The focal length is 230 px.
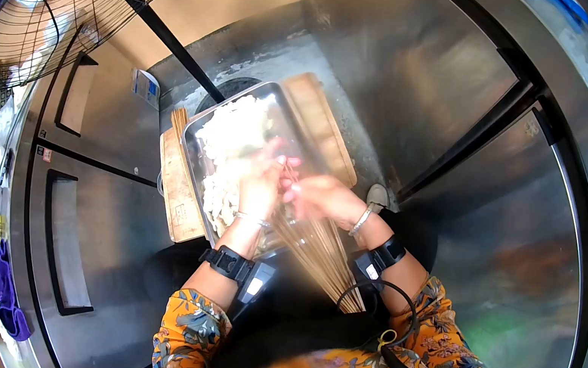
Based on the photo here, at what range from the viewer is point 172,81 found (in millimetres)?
1003

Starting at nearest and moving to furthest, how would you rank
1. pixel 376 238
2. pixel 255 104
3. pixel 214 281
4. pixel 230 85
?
1. pixel 214 281
2. pixel 376 238
3. pixel 255 104
4. pixel 230 85

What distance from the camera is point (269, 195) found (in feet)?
1.06

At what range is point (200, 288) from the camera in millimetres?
264

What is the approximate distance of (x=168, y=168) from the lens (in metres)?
0.59

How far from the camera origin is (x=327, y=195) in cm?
33.9

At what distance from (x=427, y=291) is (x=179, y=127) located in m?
0.68

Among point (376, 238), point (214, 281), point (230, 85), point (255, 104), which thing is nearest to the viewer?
point (214, 281)

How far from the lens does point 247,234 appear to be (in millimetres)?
301

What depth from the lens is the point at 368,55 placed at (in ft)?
1.69

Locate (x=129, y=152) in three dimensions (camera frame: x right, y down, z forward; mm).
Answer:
(-563, -118, 650)

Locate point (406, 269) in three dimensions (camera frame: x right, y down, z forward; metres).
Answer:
(0.167, 0.123, 0.297)

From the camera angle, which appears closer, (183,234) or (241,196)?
(241,196)

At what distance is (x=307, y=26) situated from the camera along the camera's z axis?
0.99 meters

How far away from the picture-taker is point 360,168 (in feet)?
2.87

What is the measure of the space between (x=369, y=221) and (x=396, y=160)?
33.2cm

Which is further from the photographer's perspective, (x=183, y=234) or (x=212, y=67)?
(x=212, y=67)

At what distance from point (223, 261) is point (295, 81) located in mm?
492

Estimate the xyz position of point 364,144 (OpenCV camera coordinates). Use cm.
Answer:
(28.0, -16.1, 89.7)

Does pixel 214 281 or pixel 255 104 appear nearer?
pixel 214 281

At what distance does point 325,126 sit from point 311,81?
0.471ft

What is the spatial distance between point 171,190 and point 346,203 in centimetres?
47.1

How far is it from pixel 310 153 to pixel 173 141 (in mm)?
400
